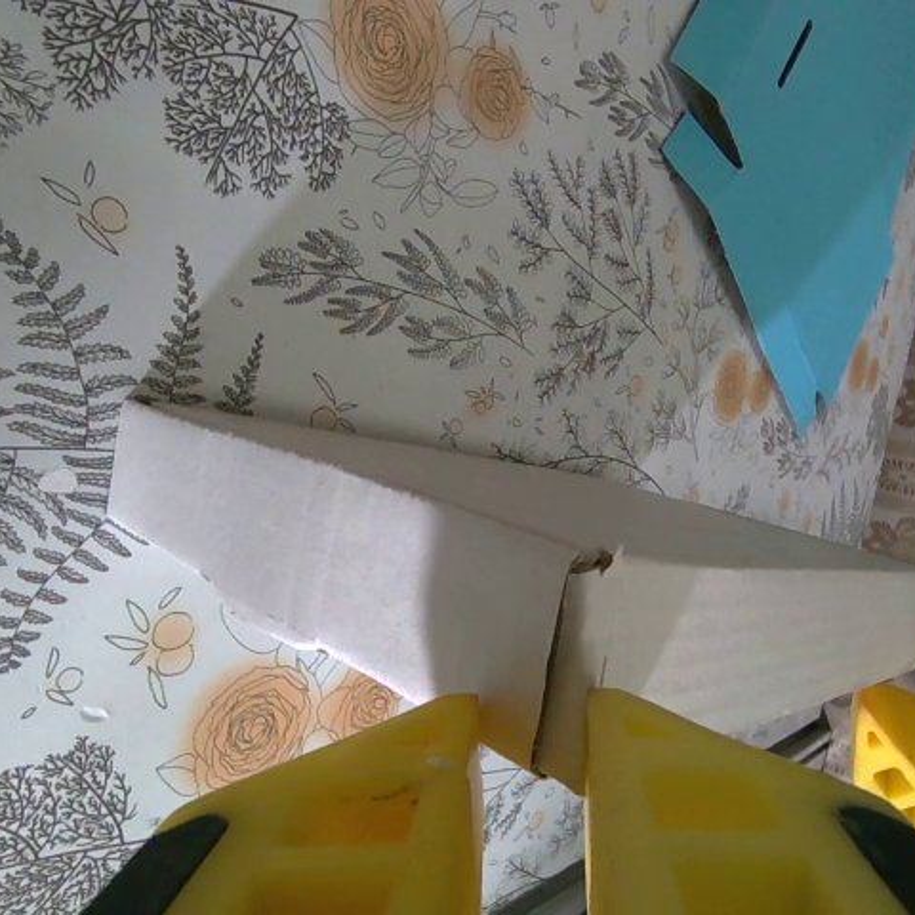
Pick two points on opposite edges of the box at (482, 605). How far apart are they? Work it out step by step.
Real span ≈ 17.1 cm
Edge pixels: (109, 507), (830, 697)
Apparent span = √((830 - 109)² + (697 - 507)²) = 746 px
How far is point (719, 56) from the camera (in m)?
0.299
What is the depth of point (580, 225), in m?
0.277
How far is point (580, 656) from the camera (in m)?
0.092
